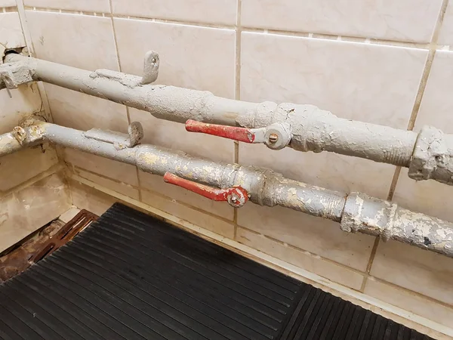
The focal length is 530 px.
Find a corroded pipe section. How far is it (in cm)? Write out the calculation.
Pixel: (268, 190)
Edges: (19, 129), (449, 239)
Span in the image = √((449 - 19)² + (239 - 129)²) = 444 px
Physical span ≈ 53.2 cm
Depth = focal length × physical span / span in the image = 530 × 53.2 / 444 = 63.5 cm
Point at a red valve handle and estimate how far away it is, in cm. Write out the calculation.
Pixel: (210, 191)
Edges: (164, 178), (248, 200)
Span in the image = √((248 - 164)² + (200 - 178)²) = 87 px
Physical span ≈ 10.1 cm
Depth = focal length × physical span / span in the image = 530 × 10.1 / 87 = 61.5 cm
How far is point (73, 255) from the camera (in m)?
0.791
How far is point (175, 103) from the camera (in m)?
0.599
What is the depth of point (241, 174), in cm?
64.7
